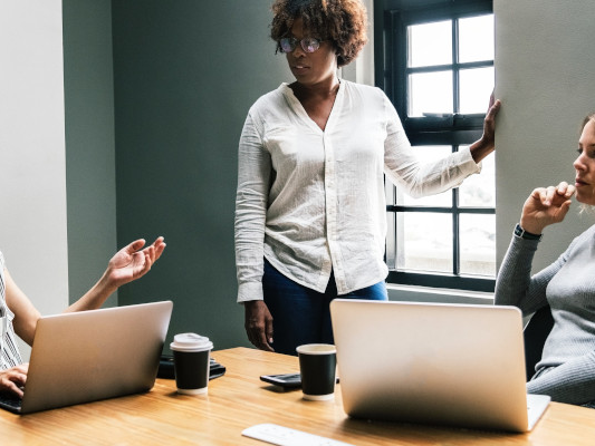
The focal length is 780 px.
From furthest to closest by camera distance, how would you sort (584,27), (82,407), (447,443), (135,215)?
1. (135,215)
2. (584,27)
3. (82,407)
4. (447,443)

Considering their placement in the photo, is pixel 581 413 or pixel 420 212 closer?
pixel 581 413

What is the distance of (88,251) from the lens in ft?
14.6

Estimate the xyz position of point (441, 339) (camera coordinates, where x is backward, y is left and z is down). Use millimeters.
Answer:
(-1249, -231, 187)

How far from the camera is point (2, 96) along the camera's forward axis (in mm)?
2733

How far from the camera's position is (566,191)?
201cm

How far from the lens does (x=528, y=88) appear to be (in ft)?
7.92

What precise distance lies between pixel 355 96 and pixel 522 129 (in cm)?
55

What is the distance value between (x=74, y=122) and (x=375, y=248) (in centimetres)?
245

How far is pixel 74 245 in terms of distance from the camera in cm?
437

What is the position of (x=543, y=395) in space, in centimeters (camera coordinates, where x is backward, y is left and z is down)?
(-156, -49, 35)

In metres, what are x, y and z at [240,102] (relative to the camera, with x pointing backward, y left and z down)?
(-3.70, 0.27, -0.58)

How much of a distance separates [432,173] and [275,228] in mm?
564

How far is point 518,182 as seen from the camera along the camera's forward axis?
8.04 ft

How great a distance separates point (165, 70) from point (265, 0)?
0.82 meters

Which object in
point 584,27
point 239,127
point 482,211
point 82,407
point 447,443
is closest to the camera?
point 447,443

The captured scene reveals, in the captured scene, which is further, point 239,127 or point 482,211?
point 239,127

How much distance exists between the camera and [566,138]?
235 cm

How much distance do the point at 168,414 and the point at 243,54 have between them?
2522mm

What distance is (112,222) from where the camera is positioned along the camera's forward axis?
15.0 ft

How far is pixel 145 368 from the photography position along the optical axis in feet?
5.18

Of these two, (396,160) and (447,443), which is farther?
(396,160)

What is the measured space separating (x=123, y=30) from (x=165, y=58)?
0.47 metres
